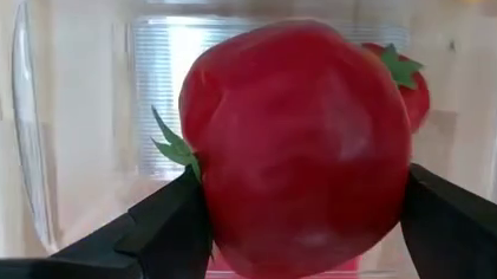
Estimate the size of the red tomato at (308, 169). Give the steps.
True size ~ 6.1 cm
Opposite edges: (265, 27), (337, 265)
Apparent size = sqrt((337 - 265)**2 + (265 - 27)**2) = 249 px
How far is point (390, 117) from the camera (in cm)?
8.8
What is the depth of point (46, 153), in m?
0.292
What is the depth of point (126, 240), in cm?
6.5
